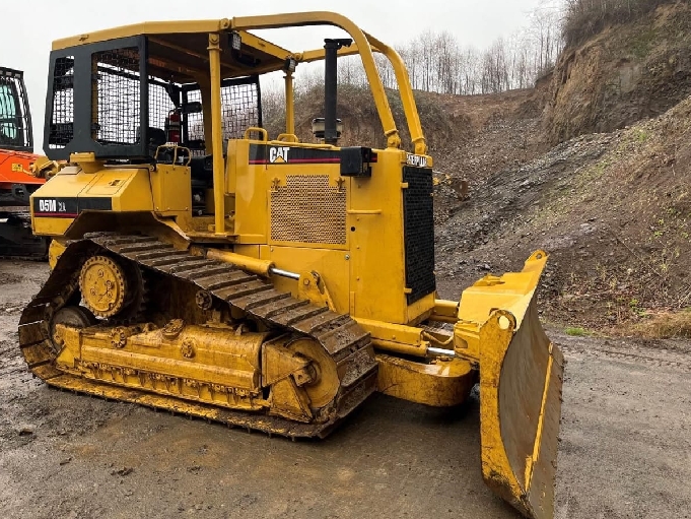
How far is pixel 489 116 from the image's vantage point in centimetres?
2785

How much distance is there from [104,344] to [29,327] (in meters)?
0.90

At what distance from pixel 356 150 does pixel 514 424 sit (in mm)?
2143

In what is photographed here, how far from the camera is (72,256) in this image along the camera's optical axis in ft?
16.2

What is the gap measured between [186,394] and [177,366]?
244 mm

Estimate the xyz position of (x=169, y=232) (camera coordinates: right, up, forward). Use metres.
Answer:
(-1.50, 0.24, 4.82)

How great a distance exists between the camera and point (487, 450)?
297cm

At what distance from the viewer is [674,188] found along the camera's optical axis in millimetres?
9847

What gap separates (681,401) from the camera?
15.5 ft

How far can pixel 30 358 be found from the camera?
514 centimetres

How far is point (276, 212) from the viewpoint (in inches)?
185

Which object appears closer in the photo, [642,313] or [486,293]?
[486,293]

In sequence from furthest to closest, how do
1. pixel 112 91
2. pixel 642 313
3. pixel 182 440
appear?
pixel 642 313, pixel 112 91, pixel 182 440

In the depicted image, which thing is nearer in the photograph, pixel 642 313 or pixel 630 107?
pixel 642 313

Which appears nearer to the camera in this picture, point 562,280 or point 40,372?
point 40,372

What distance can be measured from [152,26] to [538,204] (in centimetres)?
1085

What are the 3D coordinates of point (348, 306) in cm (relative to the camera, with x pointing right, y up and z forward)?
(2, -37, 448)

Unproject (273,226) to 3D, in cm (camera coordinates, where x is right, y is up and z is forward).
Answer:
(-61, 27, 473)

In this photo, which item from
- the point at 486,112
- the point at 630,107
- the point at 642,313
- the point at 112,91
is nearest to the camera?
the point at 112,91

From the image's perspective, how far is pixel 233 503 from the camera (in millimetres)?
3262

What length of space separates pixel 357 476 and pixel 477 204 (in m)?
13.3

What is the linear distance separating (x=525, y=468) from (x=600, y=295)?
5950mm

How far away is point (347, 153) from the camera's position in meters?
4.13
